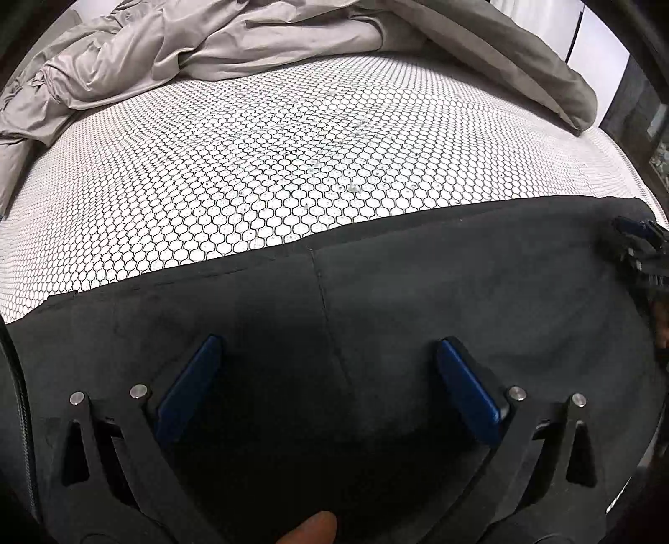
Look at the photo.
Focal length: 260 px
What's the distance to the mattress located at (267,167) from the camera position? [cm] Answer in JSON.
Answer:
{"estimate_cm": 17.4}
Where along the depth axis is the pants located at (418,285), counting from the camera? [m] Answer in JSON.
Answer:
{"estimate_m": 0.134}
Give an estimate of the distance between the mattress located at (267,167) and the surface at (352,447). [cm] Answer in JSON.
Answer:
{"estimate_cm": 18.0}
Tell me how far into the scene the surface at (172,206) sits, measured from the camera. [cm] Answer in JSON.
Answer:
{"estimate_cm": 15.3}
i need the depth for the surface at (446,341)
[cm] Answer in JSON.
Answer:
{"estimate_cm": 10.5}
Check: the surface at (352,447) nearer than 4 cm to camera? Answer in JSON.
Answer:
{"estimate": false}
